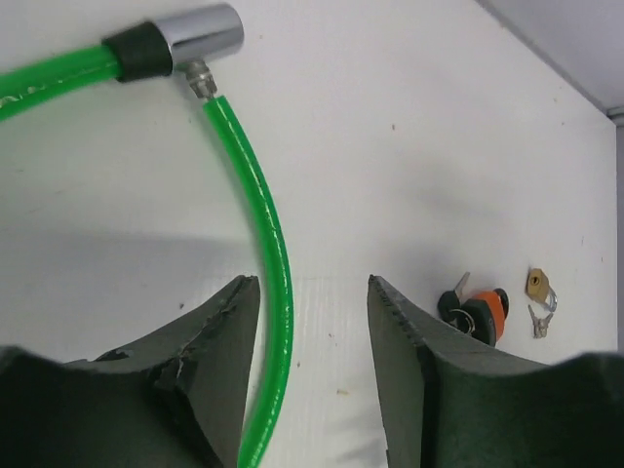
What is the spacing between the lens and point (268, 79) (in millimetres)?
208

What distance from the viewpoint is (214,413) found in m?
0.09

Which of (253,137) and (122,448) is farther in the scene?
(253,137)

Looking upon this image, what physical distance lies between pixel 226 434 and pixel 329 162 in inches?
6.68

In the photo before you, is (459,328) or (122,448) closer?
(122,448)

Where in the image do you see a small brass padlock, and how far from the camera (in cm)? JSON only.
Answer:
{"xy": [539, 285], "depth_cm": 39.5}

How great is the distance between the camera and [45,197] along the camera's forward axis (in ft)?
0.47

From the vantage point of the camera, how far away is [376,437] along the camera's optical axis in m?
0.26

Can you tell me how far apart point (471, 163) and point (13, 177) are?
32.3cm

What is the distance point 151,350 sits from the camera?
0.248 feet

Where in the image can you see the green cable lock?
(263, 195)

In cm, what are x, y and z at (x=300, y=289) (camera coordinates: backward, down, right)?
(-21.9, 2.9, -0.7)

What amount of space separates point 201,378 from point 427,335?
0.05 m

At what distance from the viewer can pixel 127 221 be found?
16.3 cm

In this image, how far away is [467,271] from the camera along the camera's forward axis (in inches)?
12.96

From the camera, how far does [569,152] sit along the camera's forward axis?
0.49 metres

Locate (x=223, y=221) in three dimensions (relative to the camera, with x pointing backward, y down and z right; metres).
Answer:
(-0.190, -0.008, -0.044)

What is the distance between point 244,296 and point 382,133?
18.6 centimetres

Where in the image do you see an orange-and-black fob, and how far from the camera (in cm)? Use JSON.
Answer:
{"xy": [478, 312], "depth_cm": 30.2}

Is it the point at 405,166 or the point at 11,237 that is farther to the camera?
the point at 405,166
